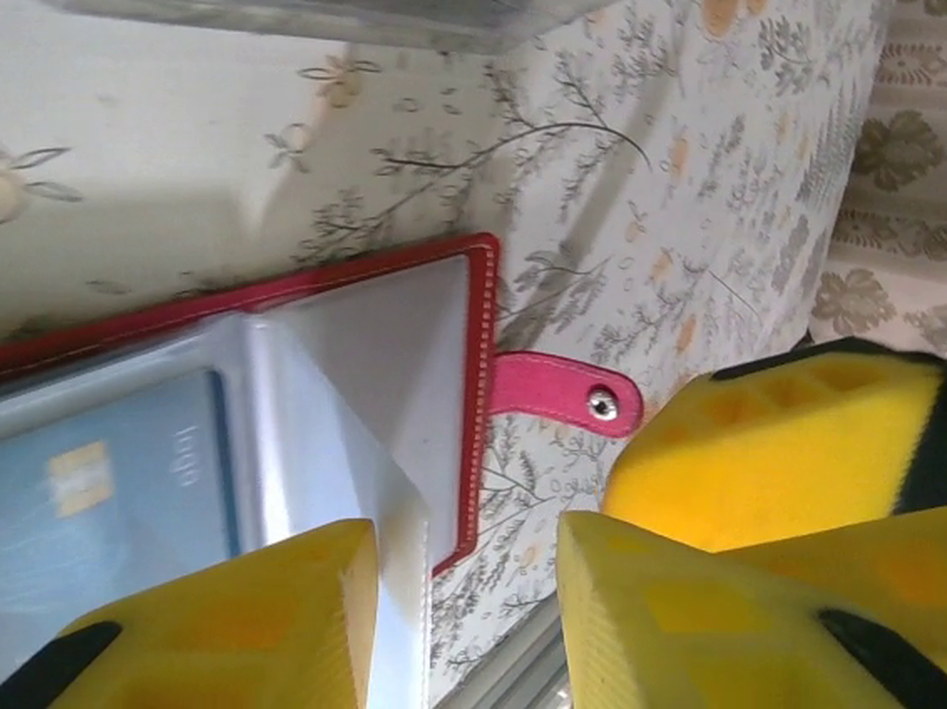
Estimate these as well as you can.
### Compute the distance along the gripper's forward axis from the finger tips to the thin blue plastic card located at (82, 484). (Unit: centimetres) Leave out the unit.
0.7

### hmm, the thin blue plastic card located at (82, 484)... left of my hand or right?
left

